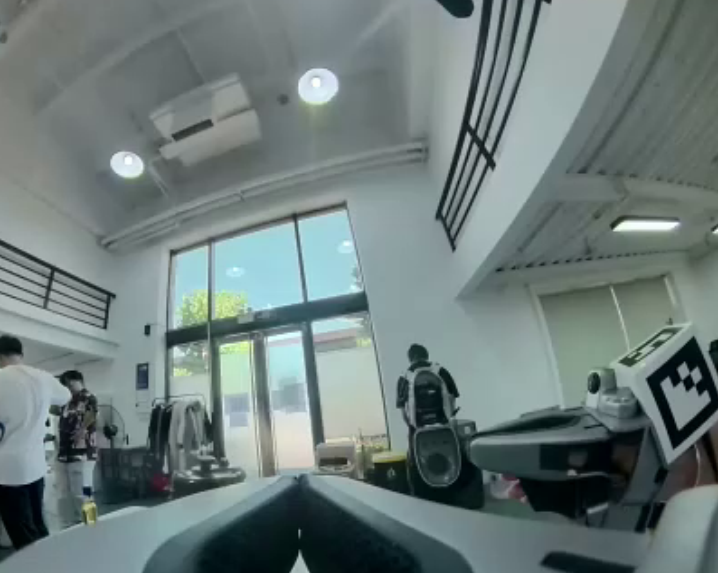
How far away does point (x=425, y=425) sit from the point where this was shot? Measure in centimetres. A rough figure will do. 194 centimetres.
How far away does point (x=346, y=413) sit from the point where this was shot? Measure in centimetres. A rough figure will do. 393 centimetres.
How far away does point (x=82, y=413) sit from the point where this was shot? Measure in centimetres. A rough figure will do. 159 centimetres.
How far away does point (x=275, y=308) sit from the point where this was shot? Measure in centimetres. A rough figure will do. 464 centimetres.
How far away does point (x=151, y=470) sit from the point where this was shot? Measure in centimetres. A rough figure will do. 304 centimetres.
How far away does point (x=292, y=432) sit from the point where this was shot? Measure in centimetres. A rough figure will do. 380 centimetres.
